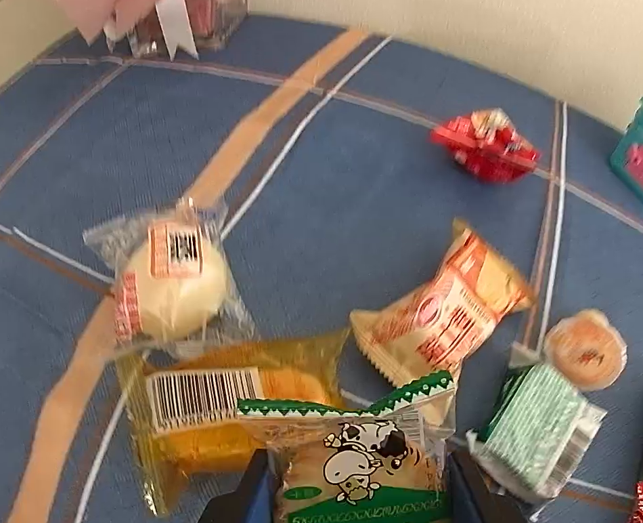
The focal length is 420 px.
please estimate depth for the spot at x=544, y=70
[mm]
Around 394 millimeters
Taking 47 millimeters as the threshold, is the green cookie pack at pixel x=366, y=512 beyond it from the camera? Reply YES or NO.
YES
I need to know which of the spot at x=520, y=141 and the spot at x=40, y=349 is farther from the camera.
The spot at x=520, y=141
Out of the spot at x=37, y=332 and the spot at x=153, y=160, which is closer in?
The spot at x=37, y=332
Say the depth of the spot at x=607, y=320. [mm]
Around 224 millimeters
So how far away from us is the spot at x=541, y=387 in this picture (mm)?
Around 175 millimeters
